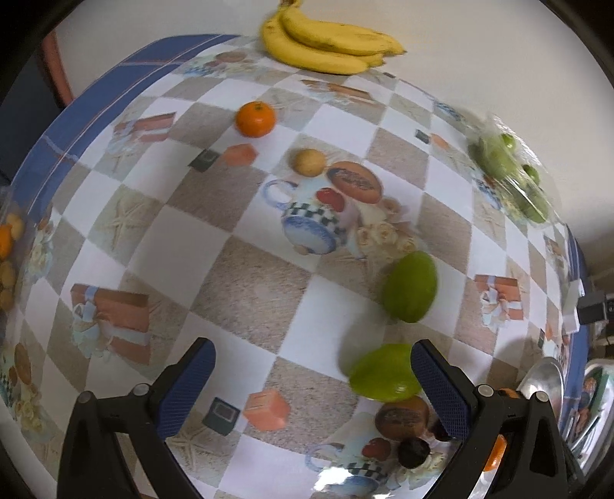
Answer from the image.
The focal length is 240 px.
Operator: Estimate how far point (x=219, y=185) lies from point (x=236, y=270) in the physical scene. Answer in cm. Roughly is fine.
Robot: Around 7 centimetres, point to point.
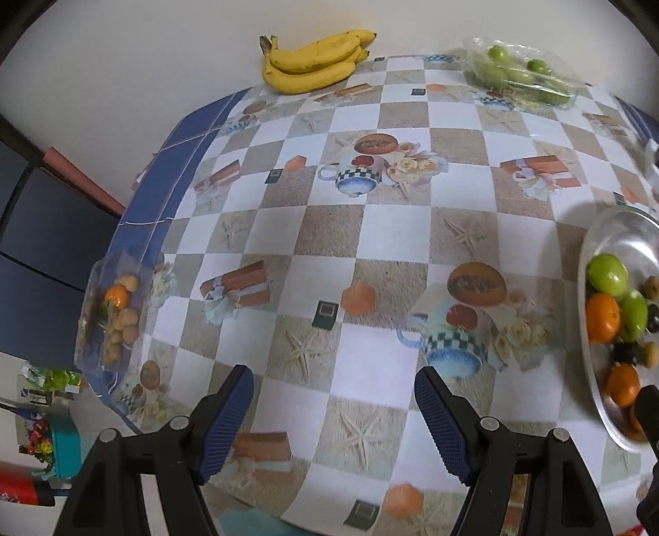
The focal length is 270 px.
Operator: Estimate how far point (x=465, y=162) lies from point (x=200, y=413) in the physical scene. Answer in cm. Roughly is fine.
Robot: Around 31 centimetres, point to point.
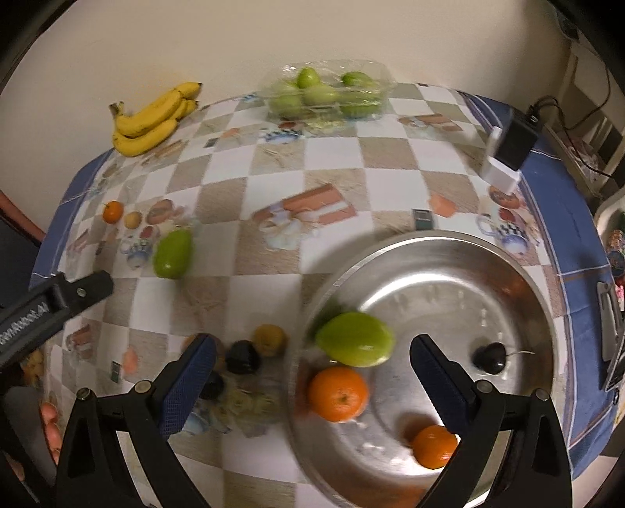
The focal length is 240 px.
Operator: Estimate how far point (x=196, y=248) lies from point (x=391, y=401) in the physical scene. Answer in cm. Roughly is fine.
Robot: Around 24 centimetres, point to point.
